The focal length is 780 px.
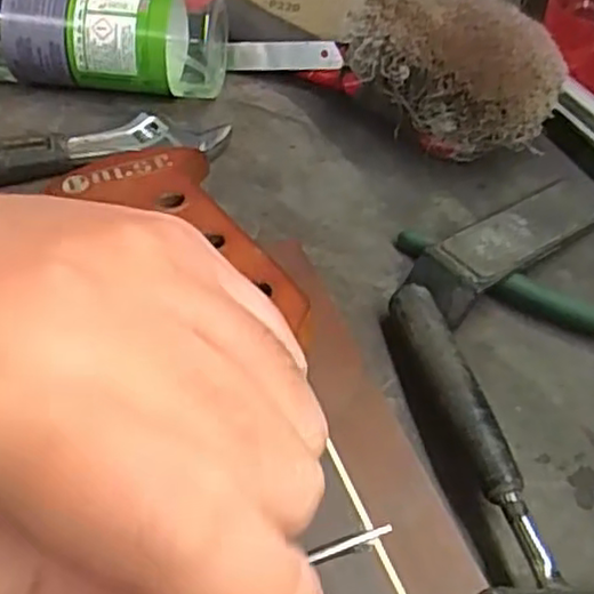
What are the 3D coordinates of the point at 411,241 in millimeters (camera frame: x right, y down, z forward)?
(61, -30, 413)

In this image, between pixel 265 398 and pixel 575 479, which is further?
pixel 575 479

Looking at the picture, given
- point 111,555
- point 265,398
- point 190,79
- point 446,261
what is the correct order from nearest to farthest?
point 111,555, point 265,398, point 446,261, point 190,79

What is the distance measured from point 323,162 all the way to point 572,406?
0.20 meters

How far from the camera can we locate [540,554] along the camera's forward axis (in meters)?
0.29

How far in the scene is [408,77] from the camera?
420 millimetres

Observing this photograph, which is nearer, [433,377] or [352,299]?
[433,377]

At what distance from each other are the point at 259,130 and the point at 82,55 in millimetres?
115

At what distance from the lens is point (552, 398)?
367 mm

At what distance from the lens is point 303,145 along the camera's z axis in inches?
18.67

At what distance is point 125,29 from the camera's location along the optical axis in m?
0.46

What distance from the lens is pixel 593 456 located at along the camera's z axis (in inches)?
13.58

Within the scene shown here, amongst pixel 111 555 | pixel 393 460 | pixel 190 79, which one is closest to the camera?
pixel 111 555

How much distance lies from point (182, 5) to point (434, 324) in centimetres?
25.5

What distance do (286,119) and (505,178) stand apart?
0.14m

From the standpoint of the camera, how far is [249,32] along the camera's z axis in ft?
1.70

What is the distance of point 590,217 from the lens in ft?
1.40

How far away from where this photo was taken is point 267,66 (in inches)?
19.97

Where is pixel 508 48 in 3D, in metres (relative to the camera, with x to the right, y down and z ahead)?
(0.117, -0.137, 0.422)

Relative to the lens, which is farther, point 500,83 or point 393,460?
point 500,83

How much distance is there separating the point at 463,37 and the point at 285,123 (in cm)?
12.6

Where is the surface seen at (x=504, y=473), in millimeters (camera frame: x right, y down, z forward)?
(82, 69, 306)

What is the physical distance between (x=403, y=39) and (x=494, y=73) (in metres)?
0.05
